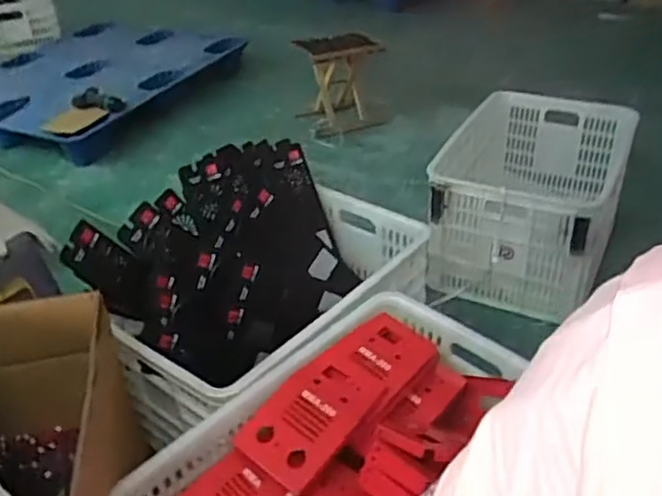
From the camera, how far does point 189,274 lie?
4.508 ft

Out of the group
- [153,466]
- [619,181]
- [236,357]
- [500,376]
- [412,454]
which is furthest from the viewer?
[619,181]

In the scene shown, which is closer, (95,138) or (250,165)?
(250,165)

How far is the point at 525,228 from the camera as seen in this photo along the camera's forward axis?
1529 millimetres

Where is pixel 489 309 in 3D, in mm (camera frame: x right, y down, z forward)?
(402, 156, 1719)

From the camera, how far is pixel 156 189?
2489mm

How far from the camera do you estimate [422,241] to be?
139.7 cm

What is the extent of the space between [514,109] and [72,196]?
1530mm

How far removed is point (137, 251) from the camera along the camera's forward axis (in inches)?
53.99

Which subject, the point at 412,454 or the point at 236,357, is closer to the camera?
the point at 412,454

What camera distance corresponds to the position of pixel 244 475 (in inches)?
42.53

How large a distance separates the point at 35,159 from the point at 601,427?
2.782m

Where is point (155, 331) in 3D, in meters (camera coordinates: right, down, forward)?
(-0.328, 0.156, 1.268)

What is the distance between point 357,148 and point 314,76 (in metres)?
0.345

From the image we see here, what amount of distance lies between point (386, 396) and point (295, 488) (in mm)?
208

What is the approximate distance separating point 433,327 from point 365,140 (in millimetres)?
1308

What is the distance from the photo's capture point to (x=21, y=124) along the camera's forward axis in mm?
2615

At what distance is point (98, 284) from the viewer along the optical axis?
4.381 ft

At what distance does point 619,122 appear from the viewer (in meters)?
1.752

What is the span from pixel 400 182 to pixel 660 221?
775 mm

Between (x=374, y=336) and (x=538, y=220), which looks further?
(x=538, y=220)

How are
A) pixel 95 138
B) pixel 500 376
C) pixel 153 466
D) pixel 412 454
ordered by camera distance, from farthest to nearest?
1. pixel 95 138
2. pixel 500 376
3. pixel 153 466
4. pixel 412 454

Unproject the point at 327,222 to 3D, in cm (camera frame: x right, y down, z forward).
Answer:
(-0.9, -5.8, 155.6)
